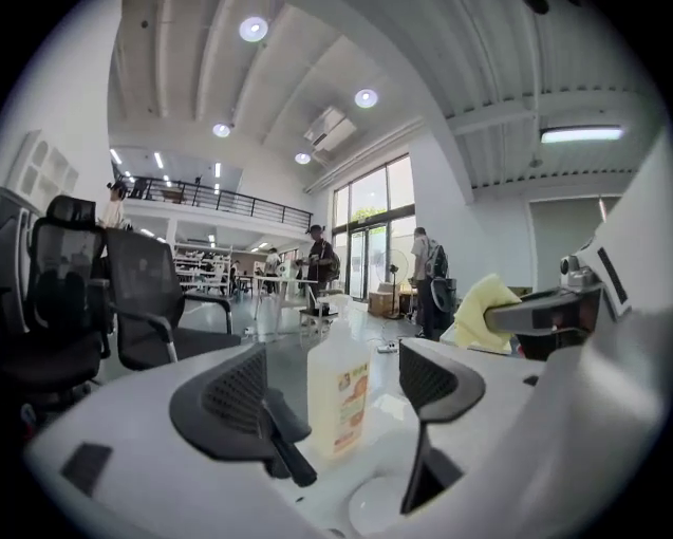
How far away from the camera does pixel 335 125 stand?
354.7 centimetres

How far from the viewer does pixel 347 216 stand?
5.57 meters

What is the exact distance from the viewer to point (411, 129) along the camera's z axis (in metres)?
2.97

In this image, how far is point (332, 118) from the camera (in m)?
3.33

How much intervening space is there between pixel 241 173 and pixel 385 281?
5.82 metres

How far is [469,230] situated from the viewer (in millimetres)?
2551

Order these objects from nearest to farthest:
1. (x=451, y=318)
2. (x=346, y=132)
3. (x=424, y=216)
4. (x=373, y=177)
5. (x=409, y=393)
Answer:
(x=409, y=393) < (x=451, y=318) < (x=424, y=216) < (x=346, y=132) < (x=373, y=177)

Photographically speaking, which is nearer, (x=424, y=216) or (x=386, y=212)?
(x=424, y=216)

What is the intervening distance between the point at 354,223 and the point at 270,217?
3029mm

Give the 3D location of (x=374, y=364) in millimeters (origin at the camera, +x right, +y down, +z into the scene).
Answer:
(375, 932, 1420)

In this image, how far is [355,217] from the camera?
5.29 metres

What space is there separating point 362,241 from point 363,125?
3582 millimetres

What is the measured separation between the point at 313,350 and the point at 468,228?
3628 mm

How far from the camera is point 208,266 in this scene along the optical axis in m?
4.13

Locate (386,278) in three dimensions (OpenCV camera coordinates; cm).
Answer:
(137.3, 25.1, 429.9)

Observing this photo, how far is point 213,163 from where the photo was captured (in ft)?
12.20

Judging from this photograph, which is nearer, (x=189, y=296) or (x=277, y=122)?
(x=189, y=296)

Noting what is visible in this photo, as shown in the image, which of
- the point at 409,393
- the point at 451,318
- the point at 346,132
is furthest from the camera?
the point at 346,132

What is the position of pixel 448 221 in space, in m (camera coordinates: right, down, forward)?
(2.335, -0.992, 2.853)

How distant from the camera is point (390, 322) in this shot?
2.88 metres

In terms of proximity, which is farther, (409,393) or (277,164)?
(277,164)

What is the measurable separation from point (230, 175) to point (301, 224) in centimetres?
319.2

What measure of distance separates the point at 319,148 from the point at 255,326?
5373mm
